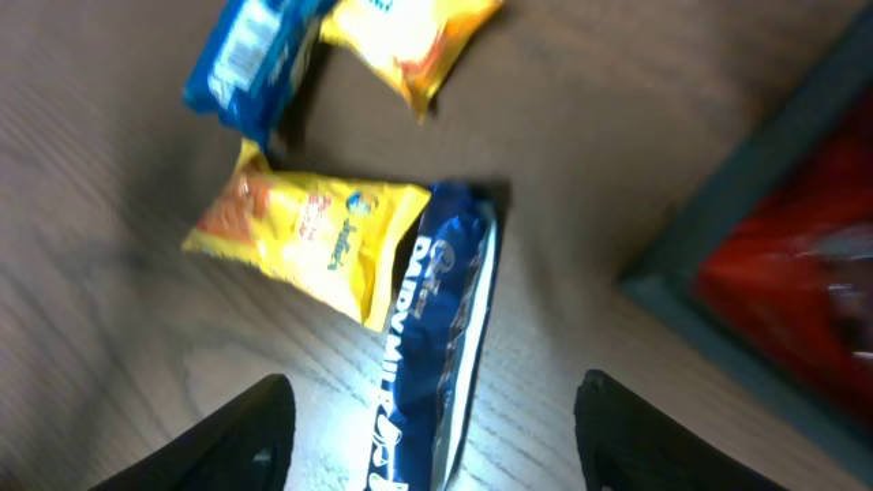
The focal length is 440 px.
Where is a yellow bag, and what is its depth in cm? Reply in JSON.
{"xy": [314, 227], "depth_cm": 19.4}
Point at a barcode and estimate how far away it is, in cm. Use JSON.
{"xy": [247, 45], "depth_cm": 19.4}
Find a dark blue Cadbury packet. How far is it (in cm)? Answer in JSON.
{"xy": [444, 299], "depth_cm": 18.5}
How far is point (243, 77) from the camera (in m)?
0.20
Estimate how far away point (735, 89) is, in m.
0.18
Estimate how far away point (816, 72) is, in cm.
17.3
